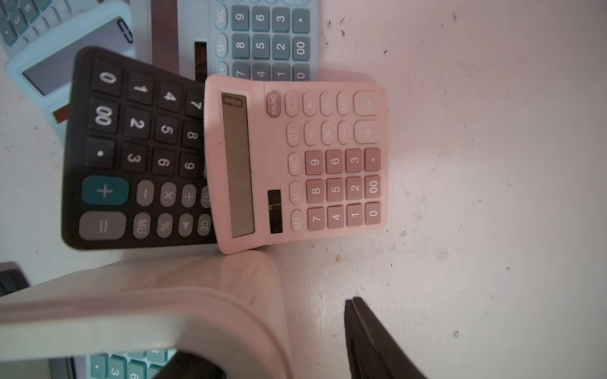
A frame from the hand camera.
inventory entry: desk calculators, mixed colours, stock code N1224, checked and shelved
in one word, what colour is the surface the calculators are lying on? white
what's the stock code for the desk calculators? the stock code for the desk calculators is N1224.
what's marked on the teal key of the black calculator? a plus sign
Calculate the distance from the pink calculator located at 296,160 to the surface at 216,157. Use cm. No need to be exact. 6cm
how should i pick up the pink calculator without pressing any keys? grip it by its outer edges
